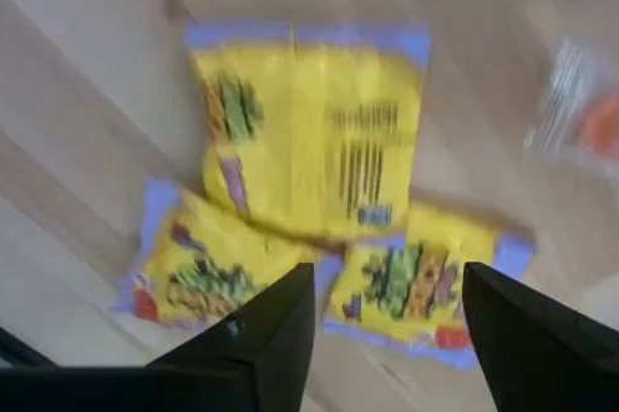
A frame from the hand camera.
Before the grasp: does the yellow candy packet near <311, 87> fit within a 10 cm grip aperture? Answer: Yes.
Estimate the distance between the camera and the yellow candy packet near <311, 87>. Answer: 13.3 cm.
